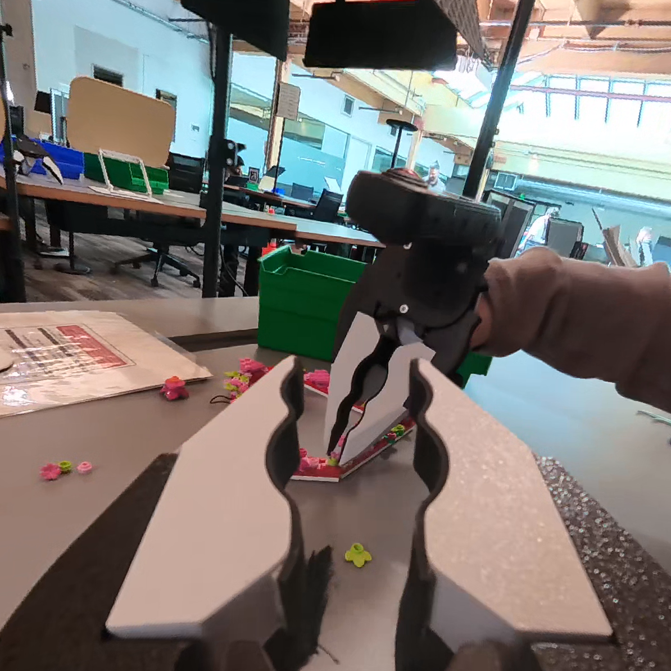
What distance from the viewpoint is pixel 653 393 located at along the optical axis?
31.1cm

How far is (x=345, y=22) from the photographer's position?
0.68 metres

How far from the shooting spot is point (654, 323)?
0.30 m

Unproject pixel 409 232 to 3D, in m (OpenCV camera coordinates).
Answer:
(0.037, -0.046, 0.228)

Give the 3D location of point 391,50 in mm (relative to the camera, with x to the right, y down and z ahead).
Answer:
(75, -353, 647)

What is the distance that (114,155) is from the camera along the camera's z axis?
182.1 centimetres

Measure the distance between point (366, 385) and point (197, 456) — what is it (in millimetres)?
238

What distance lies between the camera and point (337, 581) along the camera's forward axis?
8.89 inches

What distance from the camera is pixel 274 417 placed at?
0.10 m

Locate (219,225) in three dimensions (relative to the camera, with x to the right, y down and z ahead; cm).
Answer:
(-17.1, -15.3, 72.4)

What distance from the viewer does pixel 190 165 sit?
133.74 inches

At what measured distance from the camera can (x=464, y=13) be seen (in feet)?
1.71

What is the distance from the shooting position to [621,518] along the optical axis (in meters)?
0.34

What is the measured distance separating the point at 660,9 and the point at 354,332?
22.683 feet

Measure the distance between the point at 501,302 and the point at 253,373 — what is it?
0.802 feet
